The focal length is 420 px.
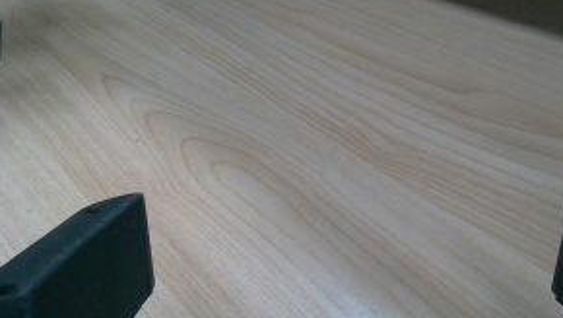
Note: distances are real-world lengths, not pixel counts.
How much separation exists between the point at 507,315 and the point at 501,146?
0.120 metres

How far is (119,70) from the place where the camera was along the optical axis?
341 millimetres

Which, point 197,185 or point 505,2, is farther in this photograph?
point 505,2

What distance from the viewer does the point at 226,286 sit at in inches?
7.61

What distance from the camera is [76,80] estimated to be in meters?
0.331

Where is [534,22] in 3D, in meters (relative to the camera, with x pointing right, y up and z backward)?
(0.238, 0.129, -0.384)

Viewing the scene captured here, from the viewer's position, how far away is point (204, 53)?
0.356m

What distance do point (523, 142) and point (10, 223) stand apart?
0.300m

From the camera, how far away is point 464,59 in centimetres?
33.7

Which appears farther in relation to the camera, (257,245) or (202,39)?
(202,39)

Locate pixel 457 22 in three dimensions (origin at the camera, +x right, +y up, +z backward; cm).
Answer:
(16.4, 12.7, -38.6)

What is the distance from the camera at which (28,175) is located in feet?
0.836

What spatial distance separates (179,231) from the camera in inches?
8.61

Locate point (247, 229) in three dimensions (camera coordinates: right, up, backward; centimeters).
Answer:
(-1.7, -3.7, -21.7)

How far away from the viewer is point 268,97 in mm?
306

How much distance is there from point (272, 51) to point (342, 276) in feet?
0.718

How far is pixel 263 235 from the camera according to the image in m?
0.215

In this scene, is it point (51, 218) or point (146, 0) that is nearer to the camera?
point (51, 218)

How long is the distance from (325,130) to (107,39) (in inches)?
8.77

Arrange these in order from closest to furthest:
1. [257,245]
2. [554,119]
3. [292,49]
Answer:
[257,245], [554,119], [292,49]

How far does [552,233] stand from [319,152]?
0.135 metres

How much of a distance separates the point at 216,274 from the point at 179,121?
0.413ft

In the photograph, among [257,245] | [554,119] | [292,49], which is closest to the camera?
[257,245]
